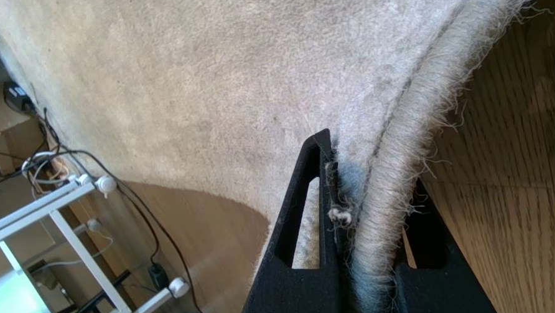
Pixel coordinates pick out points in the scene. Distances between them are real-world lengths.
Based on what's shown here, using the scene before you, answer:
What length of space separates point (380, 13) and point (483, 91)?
0.08 m

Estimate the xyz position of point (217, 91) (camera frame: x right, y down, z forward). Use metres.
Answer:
(-0.068, -0.073, 0.475)

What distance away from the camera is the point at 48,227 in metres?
1.73

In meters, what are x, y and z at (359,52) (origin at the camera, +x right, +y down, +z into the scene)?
(0.059, -0.075, 0.289)

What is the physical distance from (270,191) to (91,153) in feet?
2.82

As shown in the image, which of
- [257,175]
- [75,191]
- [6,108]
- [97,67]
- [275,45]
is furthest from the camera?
[6,108]

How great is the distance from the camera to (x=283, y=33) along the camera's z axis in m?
0.34

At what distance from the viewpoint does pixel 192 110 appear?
55.1 cm

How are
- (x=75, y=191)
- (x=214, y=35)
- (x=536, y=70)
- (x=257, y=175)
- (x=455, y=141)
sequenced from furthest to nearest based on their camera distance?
(x=75, y=191)
(x=257, y=175)
(x=214, y=35)
(x=455, y=141)
(x=536, y=70)

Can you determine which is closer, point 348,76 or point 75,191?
point 348,76

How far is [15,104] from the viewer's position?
1455 millimetres

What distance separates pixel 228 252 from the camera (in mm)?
750

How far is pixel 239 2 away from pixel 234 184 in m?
0.27

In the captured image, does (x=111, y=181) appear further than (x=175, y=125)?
Yes

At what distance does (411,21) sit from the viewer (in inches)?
9.58

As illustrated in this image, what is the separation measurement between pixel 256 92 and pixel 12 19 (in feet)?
3.10

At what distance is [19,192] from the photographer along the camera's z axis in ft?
7.43

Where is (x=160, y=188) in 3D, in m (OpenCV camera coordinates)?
(-0.247, 0.069, 0.887)

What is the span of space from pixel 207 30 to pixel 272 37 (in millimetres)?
107

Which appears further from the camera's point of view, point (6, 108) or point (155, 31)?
point (6, 108)

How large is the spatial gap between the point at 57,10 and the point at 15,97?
0.83 metres

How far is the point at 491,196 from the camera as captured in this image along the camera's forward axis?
0.28 metres

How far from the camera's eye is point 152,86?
616mm
